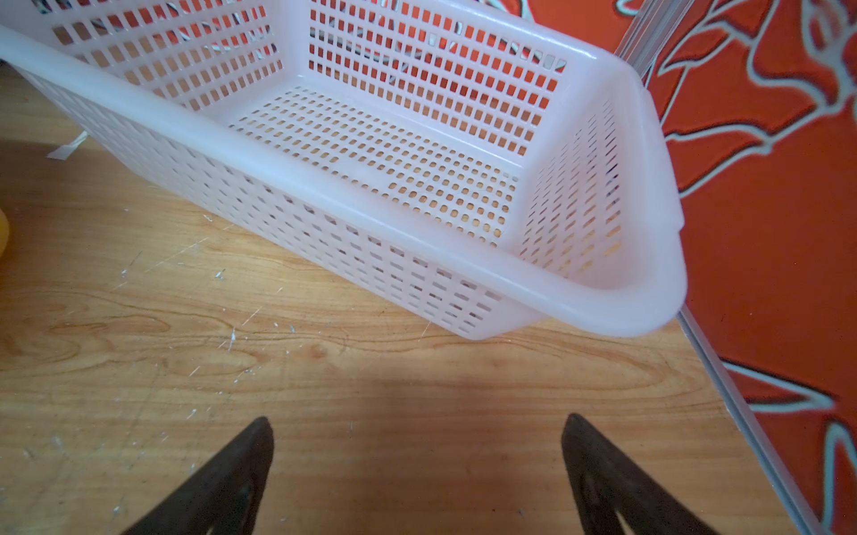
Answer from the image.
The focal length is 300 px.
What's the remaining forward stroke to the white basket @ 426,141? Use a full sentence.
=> Depth-wise, along the approach, the white basket @ 426,141 lies in front of the fingers by 10.5 in.
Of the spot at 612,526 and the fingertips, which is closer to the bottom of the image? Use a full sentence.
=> The spot at 612,526 is closer to the bottom edge than the fingertips.
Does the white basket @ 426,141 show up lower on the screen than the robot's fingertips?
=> No.
